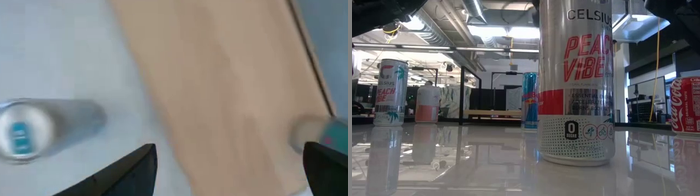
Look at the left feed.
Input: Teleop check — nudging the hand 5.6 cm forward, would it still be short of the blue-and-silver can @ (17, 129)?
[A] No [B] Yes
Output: B
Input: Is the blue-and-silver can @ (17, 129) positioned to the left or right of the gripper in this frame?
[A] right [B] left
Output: B
